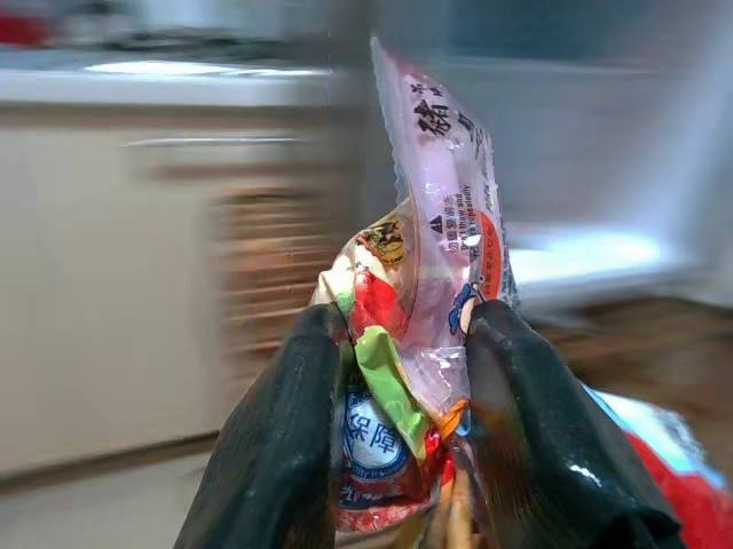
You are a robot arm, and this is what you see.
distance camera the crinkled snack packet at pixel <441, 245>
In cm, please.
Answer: Roughly 9.4 centimetres.
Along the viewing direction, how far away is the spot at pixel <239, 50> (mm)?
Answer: Depth: 872 millimetres.
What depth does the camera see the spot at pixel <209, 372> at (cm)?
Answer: Maybe 94.3 centimetres.
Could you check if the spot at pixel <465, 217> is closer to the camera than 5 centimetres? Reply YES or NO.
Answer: NO
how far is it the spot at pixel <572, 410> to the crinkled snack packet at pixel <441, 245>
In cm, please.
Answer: It's about 4.1 centimetres.
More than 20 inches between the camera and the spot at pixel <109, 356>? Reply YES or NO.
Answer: YES
